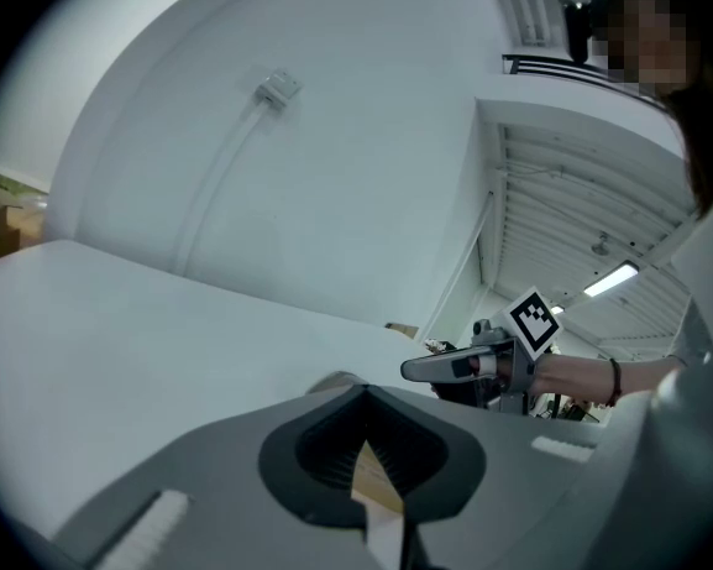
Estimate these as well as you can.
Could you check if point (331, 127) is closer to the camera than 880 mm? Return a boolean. True
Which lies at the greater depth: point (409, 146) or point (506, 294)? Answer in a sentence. Point (506, 294) is deeper.
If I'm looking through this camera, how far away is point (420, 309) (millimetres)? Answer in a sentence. The depth is 1551 mm.
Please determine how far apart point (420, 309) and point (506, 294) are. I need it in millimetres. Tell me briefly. Best guess: 4538 mm.
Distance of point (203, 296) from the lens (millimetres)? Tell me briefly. 321 mm, roughly.
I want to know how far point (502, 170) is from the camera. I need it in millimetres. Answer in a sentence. I'd say 1328 mm.
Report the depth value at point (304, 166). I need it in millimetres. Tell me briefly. Approximately 469 mm.
